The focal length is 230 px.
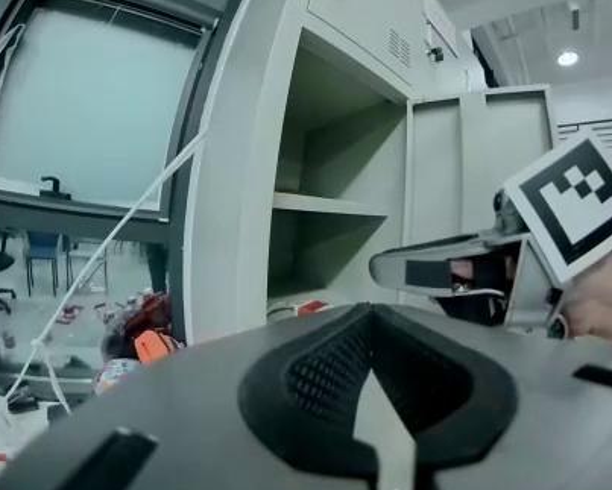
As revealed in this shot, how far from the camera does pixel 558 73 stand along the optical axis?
6.998ft

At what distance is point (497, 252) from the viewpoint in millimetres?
110

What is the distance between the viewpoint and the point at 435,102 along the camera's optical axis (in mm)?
311

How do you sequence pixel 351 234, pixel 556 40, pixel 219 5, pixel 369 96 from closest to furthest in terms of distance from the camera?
pixel 369 96, pixel 351 234, pixel 219 5, pixel 556 40

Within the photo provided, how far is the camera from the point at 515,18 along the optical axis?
1649mm

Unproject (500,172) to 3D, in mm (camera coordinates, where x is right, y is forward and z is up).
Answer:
(299, 260, 103)

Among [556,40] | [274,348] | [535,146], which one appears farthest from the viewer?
[556,40]

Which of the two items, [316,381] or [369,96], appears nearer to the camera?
[316,381]

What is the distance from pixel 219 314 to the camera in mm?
305

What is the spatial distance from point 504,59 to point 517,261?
602.5cm

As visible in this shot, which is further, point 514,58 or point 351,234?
point 514,58

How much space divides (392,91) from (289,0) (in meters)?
0.23

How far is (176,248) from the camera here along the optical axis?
0.82 meters

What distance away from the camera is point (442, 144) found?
1.043ft

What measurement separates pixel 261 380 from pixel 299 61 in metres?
0.38

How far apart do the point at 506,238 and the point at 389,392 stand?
0.339 ft

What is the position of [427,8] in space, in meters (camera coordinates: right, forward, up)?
(0.286, 0.344, 0.626)

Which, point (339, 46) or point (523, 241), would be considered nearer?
point (523, 241)

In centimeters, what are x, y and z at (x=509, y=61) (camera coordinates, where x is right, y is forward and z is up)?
(422.9, 259.6, 386.8)

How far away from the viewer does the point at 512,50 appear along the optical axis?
231.7 centimetres

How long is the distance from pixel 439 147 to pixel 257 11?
0.46 metres

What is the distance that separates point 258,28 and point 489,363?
0.46 meters

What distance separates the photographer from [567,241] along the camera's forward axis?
0.07m
